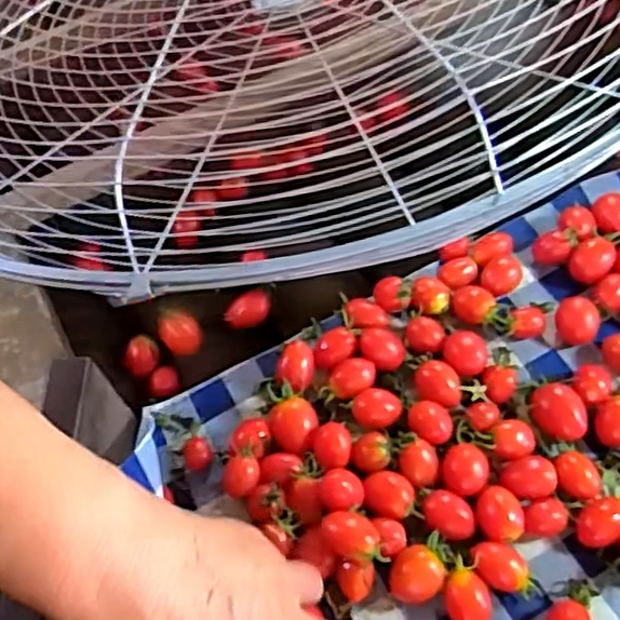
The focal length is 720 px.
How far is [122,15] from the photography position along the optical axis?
65.3cm

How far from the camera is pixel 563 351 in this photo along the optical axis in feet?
1.530

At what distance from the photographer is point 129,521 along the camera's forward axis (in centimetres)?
27.9

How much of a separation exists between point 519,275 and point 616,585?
0.201 meters

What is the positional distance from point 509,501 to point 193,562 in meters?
0.192

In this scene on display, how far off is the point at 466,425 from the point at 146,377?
246 millimetres

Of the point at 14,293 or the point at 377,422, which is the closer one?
the point at 377,422

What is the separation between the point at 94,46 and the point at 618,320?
1.649 feet

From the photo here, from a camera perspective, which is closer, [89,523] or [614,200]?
[89,523]

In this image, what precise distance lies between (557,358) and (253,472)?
0.209 metres

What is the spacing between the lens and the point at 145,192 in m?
0.515

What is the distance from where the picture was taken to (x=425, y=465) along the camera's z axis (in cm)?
41.8

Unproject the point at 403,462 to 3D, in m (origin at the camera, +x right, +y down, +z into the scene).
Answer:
(0.054, 0.089, 0.418)

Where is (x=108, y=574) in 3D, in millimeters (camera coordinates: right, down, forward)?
(-75, 98, 268)

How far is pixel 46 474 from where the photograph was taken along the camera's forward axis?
0.895ft

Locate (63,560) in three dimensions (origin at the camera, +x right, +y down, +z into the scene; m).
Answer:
(-0.090, 0.091, 0.263)

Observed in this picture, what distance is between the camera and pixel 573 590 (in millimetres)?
387

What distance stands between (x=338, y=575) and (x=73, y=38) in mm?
551

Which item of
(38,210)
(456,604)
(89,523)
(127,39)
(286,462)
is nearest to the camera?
(89,523)

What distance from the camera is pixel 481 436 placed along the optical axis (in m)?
0.421

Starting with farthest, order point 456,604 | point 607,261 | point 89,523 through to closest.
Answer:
point 607,261 → point 456,604 → point 89,523

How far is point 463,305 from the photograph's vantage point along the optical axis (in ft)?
1.550

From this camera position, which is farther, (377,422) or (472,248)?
(472,248)
